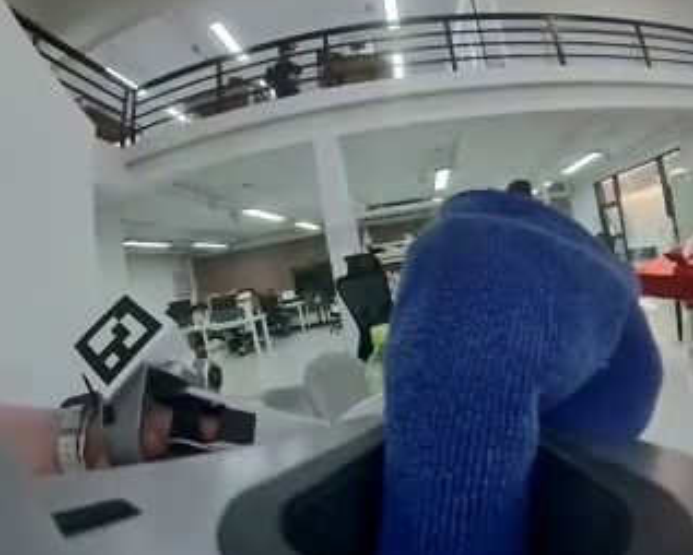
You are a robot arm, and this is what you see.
(1) Which one is closer up, the surface at (256,189) or the surface at (342,241)?
Solution: surface at (342,241)
(2) Measure the surface at (259,258) to the surface at (368,130), straight line. (Unit: metres) Digits only.
Solution: 5.41
(3) How much more depth does the surface at (259,258) have than the surface at (368,130)? (Unit: metres) Digits only.
Solution: 4.85
(4) So which is further, the surface at (479,81) or the surface at (178,95)?
Solution: surface at (178,95)
